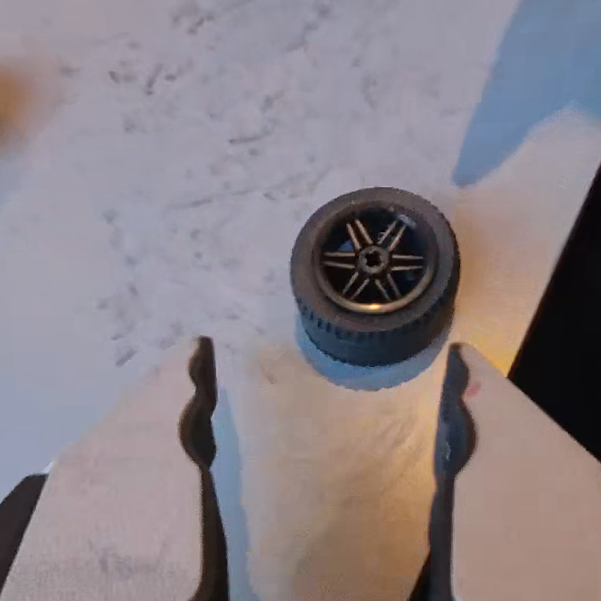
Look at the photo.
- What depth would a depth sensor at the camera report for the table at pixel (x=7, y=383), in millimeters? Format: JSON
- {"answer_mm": 181}
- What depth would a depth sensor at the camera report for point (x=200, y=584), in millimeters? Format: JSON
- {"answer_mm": 70}
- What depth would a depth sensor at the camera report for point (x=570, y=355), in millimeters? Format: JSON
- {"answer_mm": 258}
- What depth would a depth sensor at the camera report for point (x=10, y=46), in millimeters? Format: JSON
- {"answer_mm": 251}
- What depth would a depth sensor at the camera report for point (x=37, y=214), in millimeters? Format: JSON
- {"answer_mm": 210}
